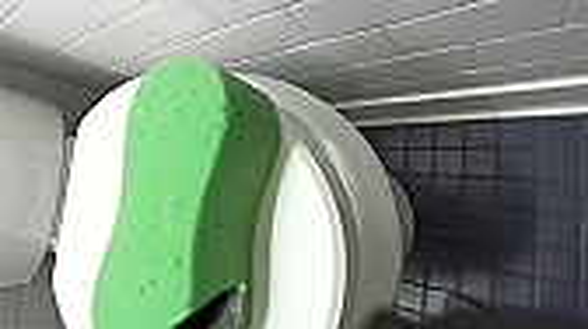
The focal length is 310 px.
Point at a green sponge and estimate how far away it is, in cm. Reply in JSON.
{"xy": [204, 141], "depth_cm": 19.8}
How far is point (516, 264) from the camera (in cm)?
49.3
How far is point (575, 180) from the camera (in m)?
0.466
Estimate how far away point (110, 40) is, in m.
0.441
